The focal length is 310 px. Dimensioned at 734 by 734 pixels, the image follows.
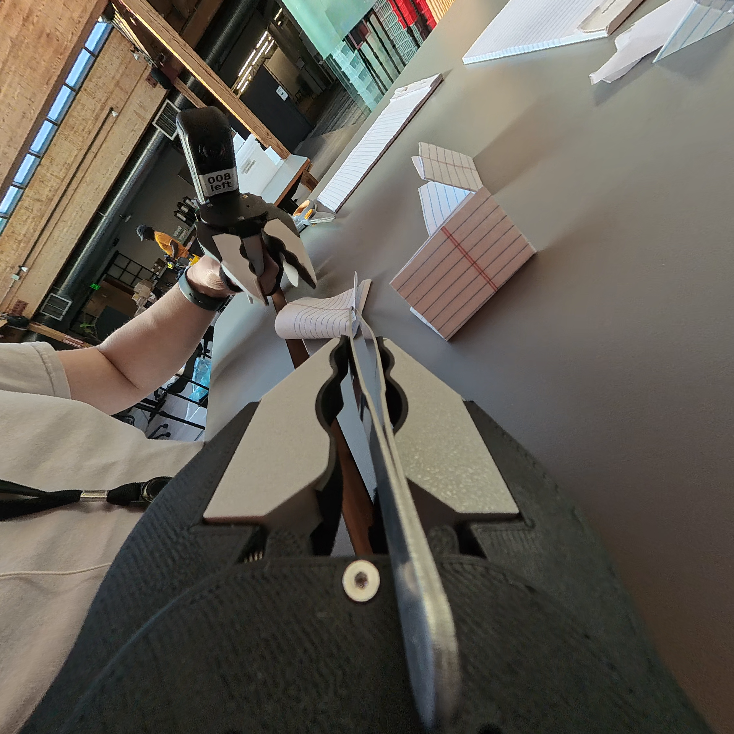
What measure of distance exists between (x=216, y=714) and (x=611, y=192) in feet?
0.713

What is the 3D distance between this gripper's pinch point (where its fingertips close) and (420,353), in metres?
0.049

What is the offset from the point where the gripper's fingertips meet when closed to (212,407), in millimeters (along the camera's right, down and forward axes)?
(-199, 66, 246)

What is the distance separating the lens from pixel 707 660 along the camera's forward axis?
0.240 ft

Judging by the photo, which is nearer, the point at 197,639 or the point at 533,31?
the point at 197,639

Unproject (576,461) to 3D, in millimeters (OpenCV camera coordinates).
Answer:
(74, 33, 109)

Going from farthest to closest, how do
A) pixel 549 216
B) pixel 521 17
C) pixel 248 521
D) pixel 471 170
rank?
pixel 521 17 → pixel 471 170 → pixel 549 216 → pixel 248 521

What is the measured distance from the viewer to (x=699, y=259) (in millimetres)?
112

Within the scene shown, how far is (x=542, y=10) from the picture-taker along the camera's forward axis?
0.269 metres

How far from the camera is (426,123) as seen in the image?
1.146ft

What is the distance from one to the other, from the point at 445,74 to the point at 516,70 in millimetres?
162

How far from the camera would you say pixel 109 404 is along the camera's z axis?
1.365 feet

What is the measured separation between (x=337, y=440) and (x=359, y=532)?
0.062 metres

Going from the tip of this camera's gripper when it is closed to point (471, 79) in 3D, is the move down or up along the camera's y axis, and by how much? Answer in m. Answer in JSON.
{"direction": "up", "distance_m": 0.287}

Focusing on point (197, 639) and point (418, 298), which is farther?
point (418, 298)

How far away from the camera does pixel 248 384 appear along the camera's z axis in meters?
0.355

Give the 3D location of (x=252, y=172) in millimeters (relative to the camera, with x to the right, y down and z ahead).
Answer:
(-1260, -2129, 3379)

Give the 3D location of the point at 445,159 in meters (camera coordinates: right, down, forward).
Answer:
(0.060, -0.158, 0.234)

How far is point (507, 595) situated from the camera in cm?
4.8

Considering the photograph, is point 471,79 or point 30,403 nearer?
point 30,403

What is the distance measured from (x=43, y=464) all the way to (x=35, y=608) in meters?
0.105

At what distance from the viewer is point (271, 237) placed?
1.078ft

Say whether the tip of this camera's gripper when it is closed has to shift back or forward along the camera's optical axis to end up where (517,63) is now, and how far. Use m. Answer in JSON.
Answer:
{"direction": "forward", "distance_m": 0.118}

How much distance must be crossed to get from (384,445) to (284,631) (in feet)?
0.136

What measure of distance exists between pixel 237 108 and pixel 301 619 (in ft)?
18.414

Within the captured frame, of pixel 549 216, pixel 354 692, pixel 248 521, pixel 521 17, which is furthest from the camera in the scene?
pixel 521 17

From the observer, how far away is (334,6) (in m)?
3.288
